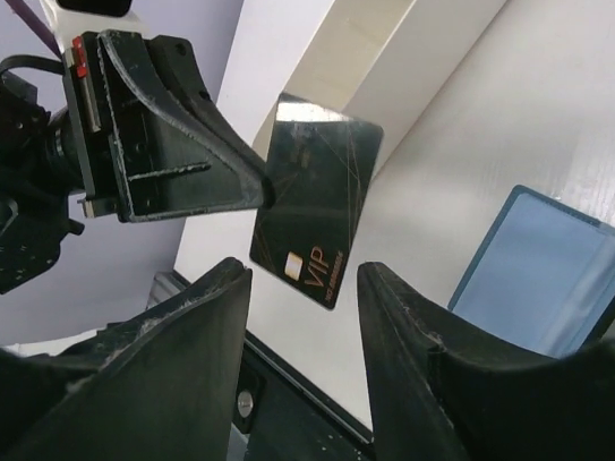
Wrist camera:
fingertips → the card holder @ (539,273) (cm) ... 19.0
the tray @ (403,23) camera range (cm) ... 31.8
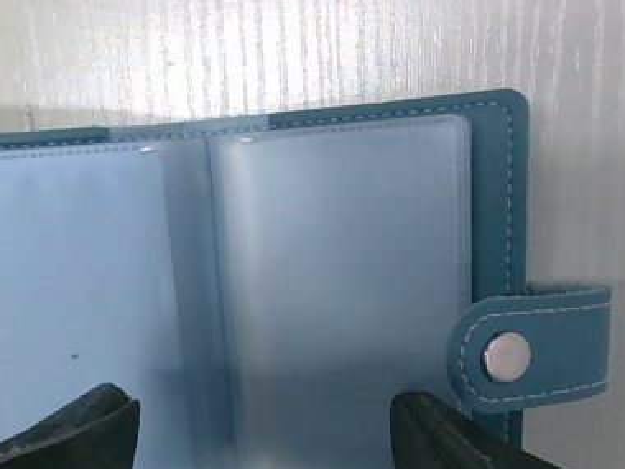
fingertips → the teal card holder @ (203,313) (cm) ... 2.8
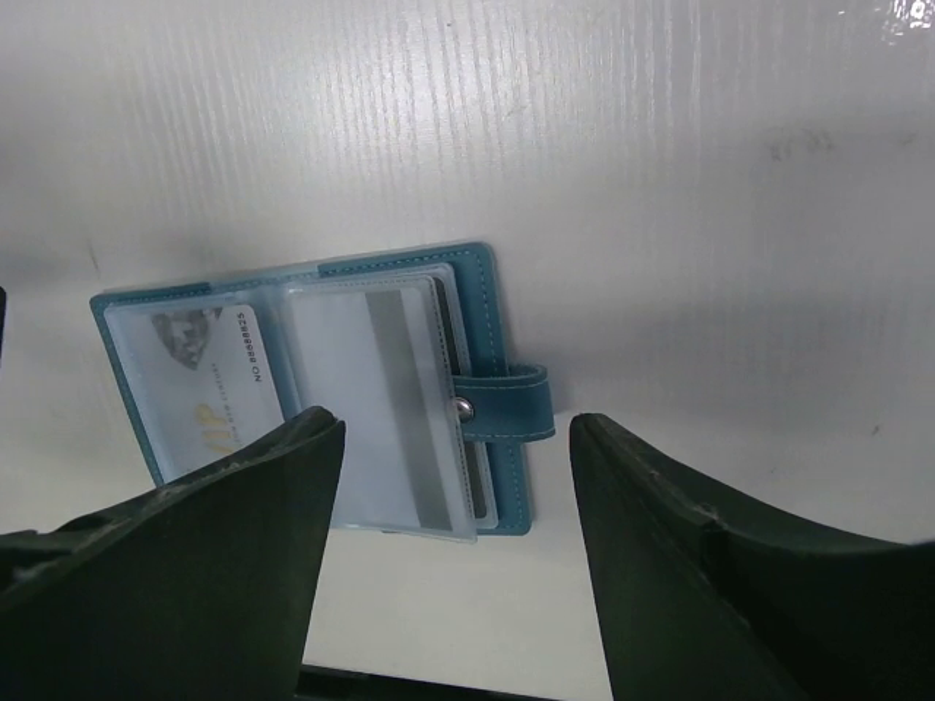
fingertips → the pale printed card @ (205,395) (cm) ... 10.7
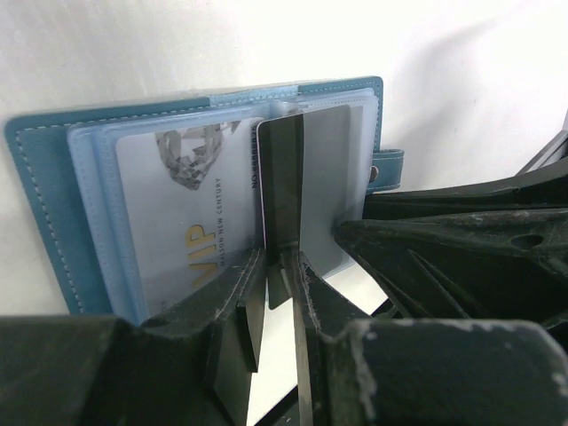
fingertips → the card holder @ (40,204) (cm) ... 8.6
